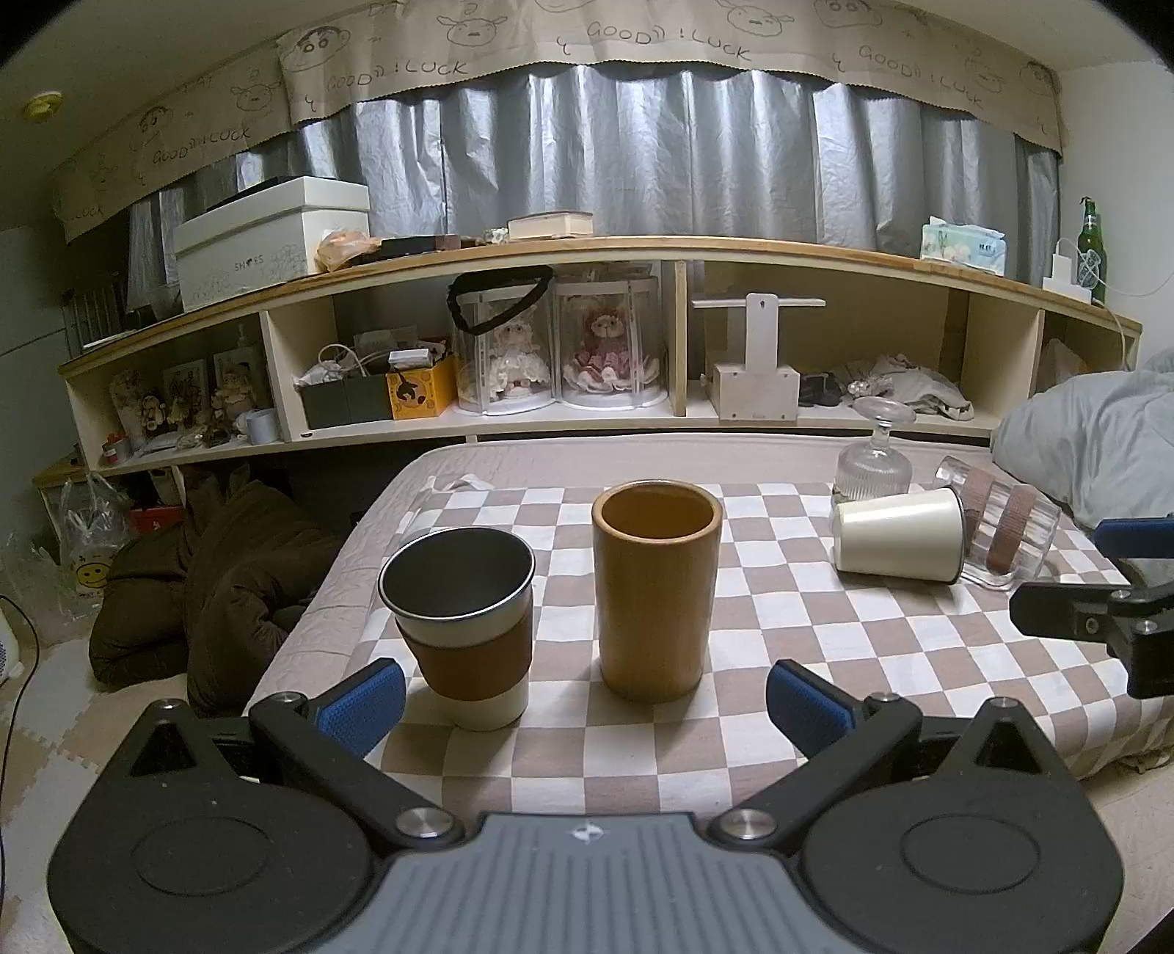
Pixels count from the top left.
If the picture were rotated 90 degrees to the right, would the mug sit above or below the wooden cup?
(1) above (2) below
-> 2
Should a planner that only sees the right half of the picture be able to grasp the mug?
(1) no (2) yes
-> 2
